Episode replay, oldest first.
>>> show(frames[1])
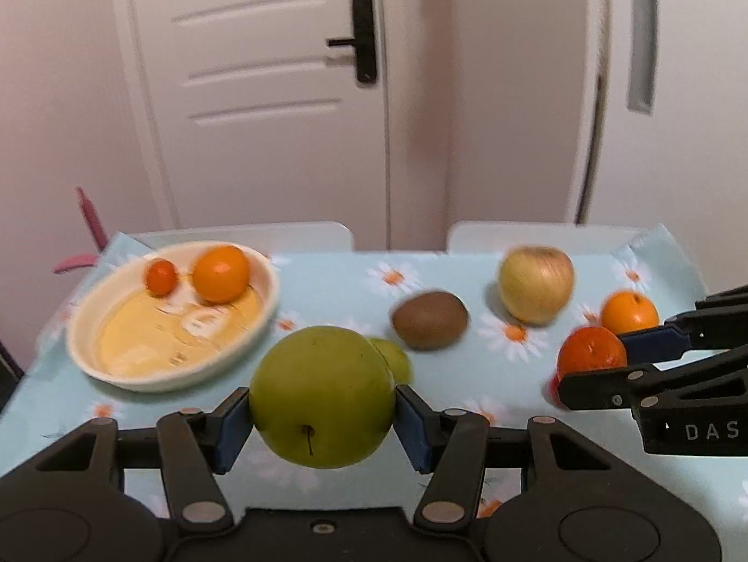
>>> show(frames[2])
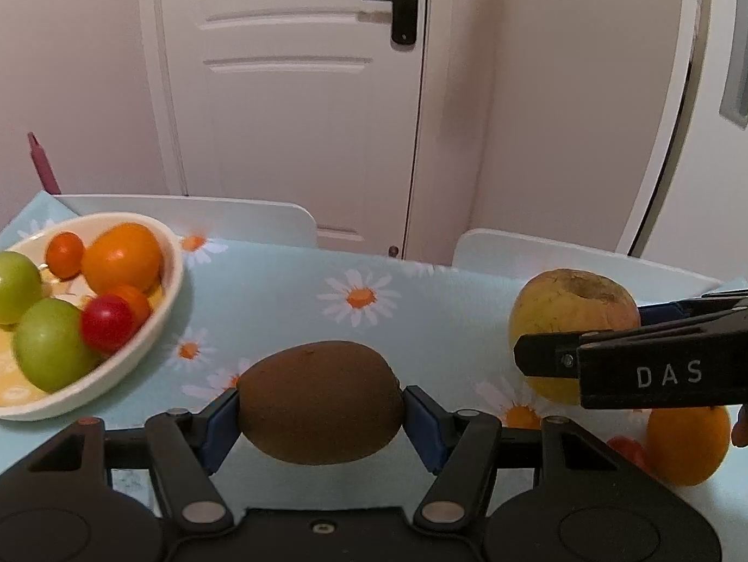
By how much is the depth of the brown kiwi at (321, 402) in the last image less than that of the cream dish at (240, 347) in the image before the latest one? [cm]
16.3cm.
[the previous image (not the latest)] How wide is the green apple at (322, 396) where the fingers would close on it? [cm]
5.0cm.
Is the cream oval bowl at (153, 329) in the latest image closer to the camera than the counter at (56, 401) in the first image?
Yes.
